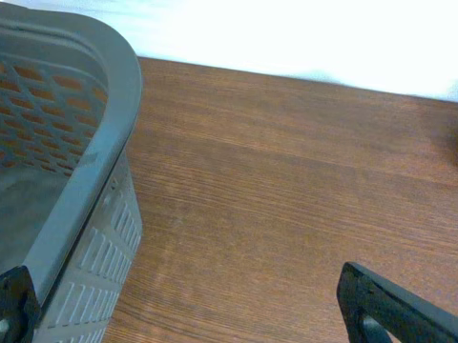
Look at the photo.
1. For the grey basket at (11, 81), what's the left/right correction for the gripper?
Probably 6.0 in left.
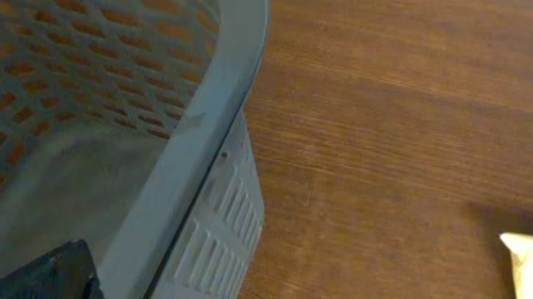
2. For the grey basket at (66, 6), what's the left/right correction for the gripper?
Probably 6.4 in left.
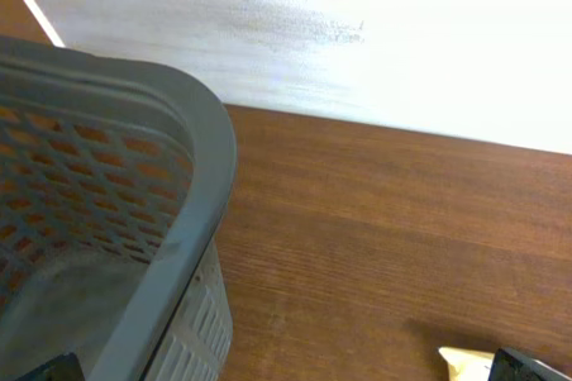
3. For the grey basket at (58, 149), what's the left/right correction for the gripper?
Probably 6.3 in left.
